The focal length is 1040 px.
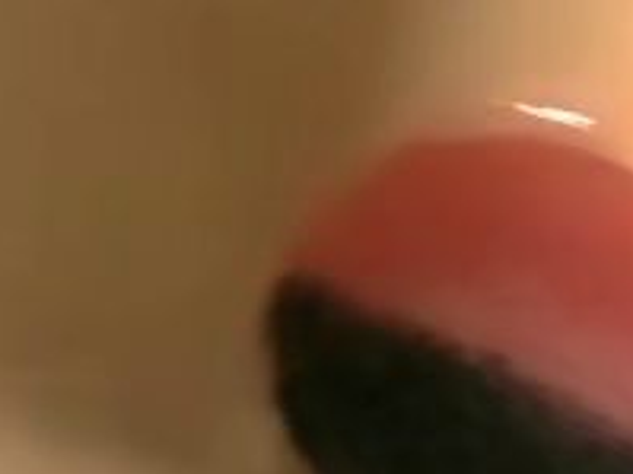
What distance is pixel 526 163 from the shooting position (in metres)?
0.09

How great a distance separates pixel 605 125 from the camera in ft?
0.28

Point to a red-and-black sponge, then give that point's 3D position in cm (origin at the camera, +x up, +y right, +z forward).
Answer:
(628, 434), at (-1.9, 3.0, 9.6)

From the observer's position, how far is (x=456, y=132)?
8.8 centimetres

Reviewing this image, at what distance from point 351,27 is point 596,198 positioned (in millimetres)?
26

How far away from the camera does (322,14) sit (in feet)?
0.28

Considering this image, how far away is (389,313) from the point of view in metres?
0.09

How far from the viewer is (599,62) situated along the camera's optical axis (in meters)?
0.08

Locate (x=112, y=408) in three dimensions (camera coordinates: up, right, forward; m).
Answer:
(-0.016, -0.019, 0.099)

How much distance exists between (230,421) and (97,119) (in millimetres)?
30

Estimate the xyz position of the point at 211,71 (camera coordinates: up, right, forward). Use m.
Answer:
(0.013, -0.008, 0.088)

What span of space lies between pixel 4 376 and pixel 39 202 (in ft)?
0.06

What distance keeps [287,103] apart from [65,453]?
4.0 centimetres

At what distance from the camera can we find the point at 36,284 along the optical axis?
0.10m

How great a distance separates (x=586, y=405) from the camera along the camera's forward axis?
95 mm
